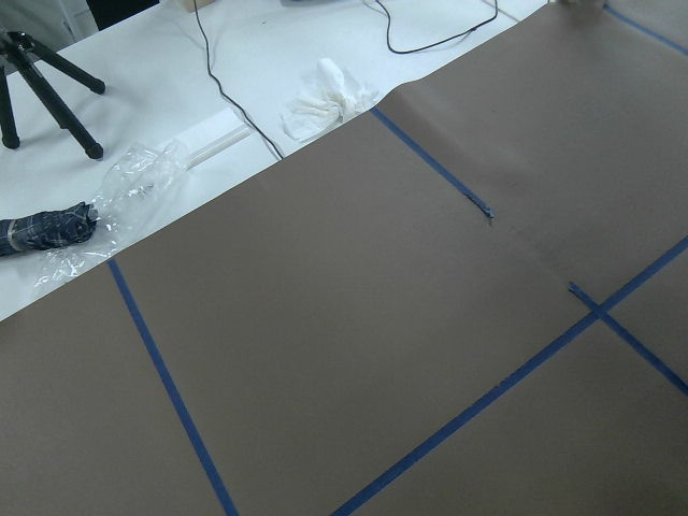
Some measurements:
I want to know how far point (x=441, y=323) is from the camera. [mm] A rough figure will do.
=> 523 mm or so.
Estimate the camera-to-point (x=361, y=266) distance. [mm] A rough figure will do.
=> I'd say 570 mm.
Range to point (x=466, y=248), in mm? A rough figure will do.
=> It's 566 mm away.
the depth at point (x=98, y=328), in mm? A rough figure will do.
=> Roughly 569 mm.
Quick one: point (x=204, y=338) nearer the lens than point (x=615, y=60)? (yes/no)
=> yes
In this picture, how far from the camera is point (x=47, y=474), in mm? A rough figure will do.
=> Point (x=47, y=474) sits about 487 mm away.
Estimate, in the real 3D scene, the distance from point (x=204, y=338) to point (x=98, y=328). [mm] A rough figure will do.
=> Looks like 130 mm.
